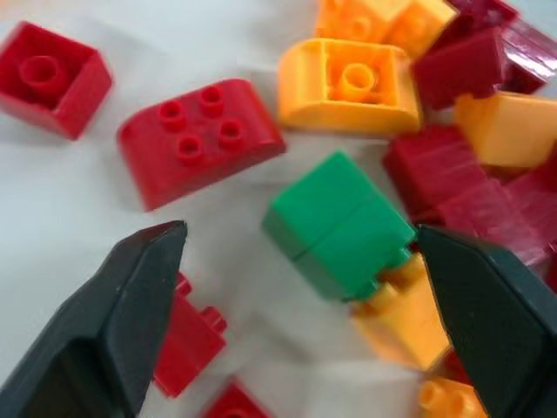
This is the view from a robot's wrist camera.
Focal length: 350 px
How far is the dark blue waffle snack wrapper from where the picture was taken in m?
No dark blue waffle snack wrapper in view
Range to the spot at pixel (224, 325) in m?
0.113
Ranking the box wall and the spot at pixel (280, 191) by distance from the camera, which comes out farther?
Box wall not found
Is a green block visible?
Yes
